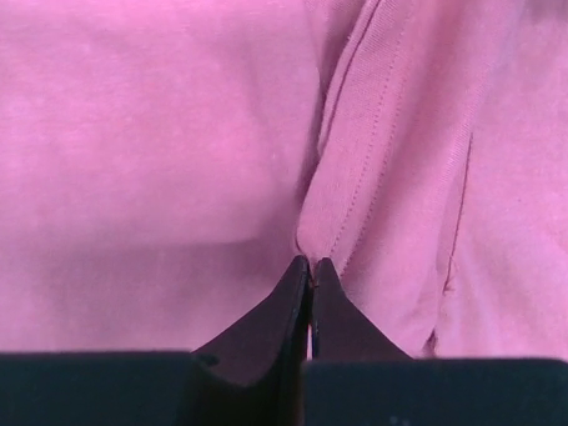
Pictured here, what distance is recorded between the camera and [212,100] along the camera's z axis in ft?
0.514

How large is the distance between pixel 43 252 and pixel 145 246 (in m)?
0.028

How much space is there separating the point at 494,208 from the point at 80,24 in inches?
6.33

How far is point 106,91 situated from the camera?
5.82 inches

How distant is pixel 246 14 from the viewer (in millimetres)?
153

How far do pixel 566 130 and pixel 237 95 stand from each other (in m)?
0.140

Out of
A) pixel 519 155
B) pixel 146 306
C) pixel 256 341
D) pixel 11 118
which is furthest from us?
pixel 519 155

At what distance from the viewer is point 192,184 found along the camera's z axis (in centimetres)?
16.0

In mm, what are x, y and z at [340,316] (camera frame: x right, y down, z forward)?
(11, 20, 96)

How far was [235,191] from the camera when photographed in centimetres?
16.4

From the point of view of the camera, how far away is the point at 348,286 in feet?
0.568

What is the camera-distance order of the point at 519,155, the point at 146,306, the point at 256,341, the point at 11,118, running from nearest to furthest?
the point at 256,341
the point at 11,118
the point at 146,306
the point at 519,155

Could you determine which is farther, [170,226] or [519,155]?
[519,155]

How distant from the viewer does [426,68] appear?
16.6 centimetres

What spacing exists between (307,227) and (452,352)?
9.1cm

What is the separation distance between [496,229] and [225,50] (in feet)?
0.419

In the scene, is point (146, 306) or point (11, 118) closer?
point (11, 118)

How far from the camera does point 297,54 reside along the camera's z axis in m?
0.160

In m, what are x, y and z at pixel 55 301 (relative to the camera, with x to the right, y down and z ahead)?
(-0.068, 0.027, 0.154)

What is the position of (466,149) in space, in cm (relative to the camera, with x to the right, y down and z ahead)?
(6.9, -2.4, 17.9)

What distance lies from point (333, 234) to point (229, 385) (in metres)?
0.129

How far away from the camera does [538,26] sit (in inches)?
7.17

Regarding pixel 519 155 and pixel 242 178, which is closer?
pixel 242 178
